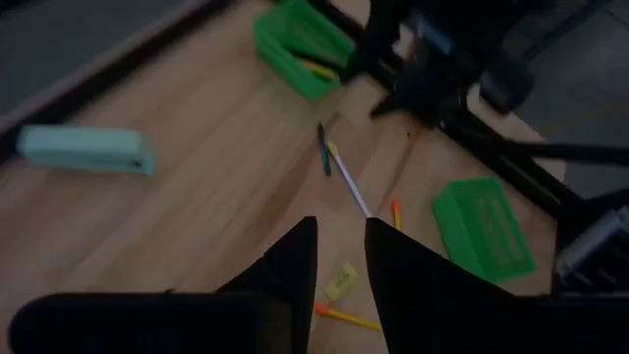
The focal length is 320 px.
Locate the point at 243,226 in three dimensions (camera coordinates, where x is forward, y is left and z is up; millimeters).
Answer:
(398, 92, -58)

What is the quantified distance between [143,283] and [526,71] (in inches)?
15.59

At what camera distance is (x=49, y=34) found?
126.7 centimetres

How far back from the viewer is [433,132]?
23.06 inches

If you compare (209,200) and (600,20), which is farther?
(600,20)

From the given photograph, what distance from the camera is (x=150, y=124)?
0.41 metres

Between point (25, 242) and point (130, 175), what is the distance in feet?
0.38

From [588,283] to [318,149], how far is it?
664 mm

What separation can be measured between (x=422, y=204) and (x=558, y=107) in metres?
2.46

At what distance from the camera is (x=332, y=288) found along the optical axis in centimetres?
40.4

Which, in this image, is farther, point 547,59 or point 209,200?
point 547,59

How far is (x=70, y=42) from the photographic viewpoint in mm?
1284

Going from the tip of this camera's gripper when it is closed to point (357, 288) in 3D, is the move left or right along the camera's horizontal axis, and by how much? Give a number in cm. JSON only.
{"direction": "right", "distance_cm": 4.4}

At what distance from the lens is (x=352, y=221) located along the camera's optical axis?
0.46 meters

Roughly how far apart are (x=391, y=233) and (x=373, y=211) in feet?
1.28

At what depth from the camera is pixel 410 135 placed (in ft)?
1.85

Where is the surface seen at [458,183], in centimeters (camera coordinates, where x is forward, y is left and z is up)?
(48.0, -21.5, -0.5)

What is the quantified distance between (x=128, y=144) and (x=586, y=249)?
2.356 feet

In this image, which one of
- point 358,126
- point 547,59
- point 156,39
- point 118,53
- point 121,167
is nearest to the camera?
point 121,167

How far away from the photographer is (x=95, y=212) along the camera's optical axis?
13.64 inches

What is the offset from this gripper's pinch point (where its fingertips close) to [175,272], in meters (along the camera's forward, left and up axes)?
(0.242, 0.167, -0.084)

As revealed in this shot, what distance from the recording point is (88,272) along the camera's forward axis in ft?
1.06

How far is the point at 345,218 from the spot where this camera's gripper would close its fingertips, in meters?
0.35

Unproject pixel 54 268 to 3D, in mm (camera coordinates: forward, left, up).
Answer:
(316, 263, -89)

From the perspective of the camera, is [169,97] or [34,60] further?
[34,60]

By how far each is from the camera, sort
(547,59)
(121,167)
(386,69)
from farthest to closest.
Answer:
(547,59), (386,69), (121,167)

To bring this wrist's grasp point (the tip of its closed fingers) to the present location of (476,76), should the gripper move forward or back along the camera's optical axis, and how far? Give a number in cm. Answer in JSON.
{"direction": "forward", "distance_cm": 12.8}
